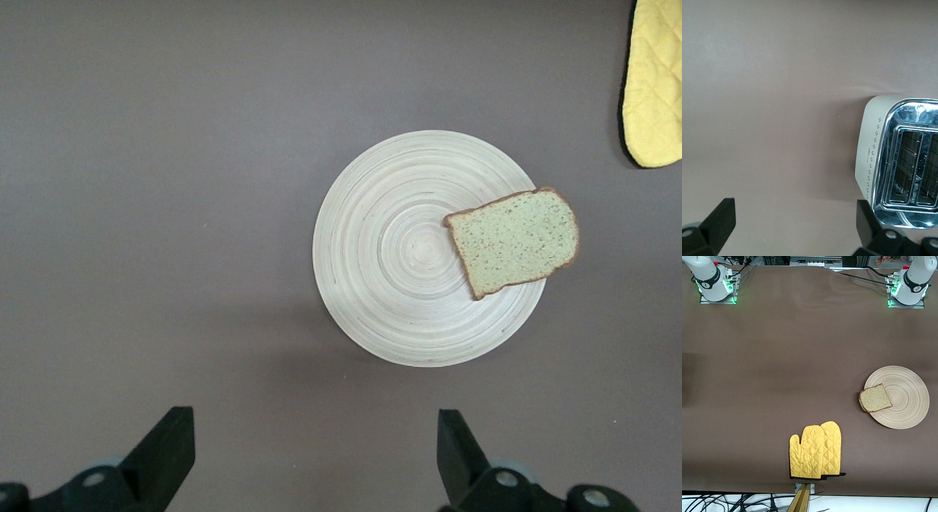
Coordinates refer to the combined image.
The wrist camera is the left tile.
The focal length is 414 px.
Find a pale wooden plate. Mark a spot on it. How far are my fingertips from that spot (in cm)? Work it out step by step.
Where the fingertips would meet: at (318, 417), depth ≈ 16.4 cm
Pale wooden plate: at (399, 272), depth ≈ 54.8 cm
Forward = object depth - fingertip depth = 54.8 - 16.4 = 38.4 cm
Right of the fingertips ≈ 8.4 cm
Down from the fingertips ≈ -4.7 cm
Total distance = √(forward² + right² + down²) = √(38.4² + 8.4² + (-4.7)²) = 39.6 cm
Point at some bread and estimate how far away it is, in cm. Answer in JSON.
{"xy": [514, 241], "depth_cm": 50.5}
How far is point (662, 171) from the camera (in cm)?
54.1
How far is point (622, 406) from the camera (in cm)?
57.4
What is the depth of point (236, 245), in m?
0.549
